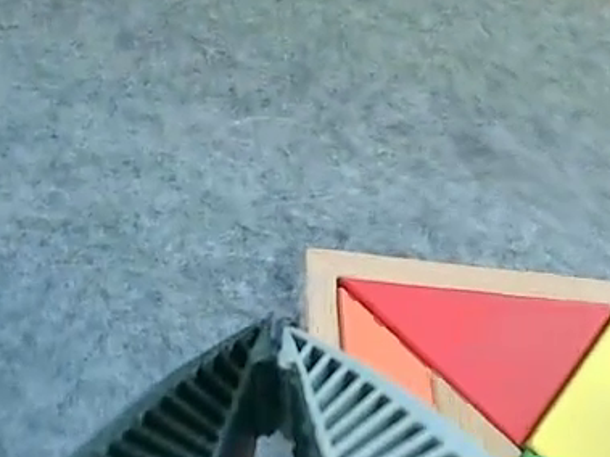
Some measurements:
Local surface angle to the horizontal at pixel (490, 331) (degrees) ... 2°
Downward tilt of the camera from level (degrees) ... 52°
